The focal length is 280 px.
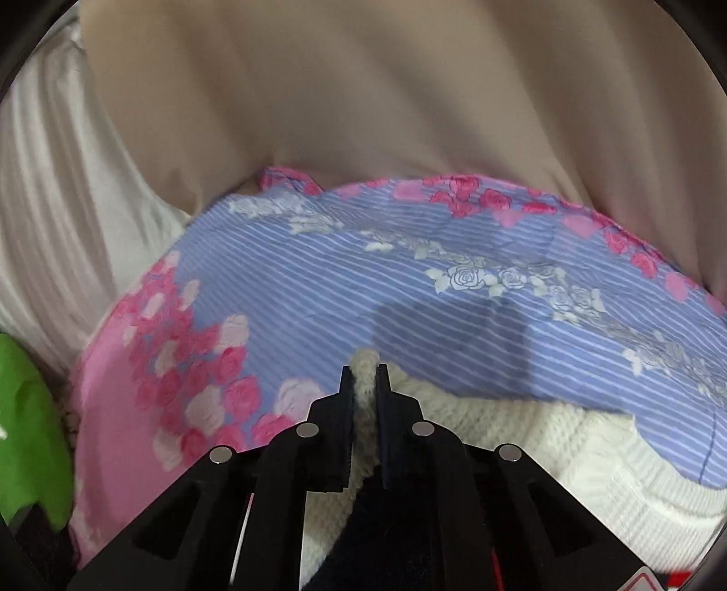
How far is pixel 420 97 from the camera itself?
0.21 meters

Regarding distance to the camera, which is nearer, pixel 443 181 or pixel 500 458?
pixel 500 458

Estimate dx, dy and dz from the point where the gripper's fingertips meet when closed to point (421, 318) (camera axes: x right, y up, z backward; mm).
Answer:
(39, 28, -63)

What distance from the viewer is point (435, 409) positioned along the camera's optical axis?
0.425 ft

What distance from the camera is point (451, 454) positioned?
0.07 meters

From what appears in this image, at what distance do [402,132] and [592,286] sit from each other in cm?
23.5

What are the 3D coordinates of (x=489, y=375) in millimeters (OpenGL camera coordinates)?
(75, -42, -153)

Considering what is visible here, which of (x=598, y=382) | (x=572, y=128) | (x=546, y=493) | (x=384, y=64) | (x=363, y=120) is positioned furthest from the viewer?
(x=363, y=120)

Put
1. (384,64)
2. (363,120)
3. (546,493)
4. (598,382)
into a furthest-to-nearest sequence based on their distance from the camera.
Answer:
(363,120) > (384,64) > (598,382) > (546,493)

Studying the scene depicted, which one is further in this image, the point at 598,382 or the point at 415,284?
the point at 415,284

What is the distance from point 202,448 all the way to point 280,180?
1.197 feet

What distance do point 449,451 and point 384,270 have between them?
16.1 centimetres

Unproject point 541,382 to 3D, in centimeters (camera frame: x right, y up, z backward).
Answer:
(10.5, -4.5, -13.7)

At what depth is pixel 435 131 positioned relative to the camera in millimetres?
237

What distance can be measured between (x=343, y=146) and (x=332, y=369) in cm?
26.0

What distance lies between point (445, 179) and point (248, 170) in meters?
0.28

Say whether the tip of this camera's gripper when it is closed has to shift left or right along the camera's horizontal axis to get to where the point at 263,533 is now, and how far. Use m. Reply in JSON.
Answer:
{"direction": "left", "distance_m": 0.023}

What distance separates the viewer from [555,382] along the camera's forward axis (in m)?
0.13

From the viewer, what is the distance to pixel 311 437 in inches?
3.11

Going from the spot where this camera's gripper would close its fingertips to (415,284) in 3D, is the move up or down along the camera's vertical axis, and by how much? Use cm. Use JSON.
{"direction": "up", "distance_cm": 5.2}

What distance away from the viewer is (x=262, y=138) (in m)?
0.32

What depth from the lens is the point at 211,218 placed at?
370 mm

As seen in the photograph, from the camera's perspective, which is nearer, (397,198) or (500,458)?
(500,458)

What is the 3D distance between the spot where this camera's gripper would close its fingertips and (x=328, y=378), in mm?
61

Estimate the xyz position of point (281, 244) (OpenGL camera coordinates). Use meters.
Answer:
(-0.086, 0.064, -0.280)

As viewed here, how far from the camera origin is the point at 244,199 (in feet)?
1.22

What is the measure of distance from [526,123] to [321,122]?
22.4 centimetres
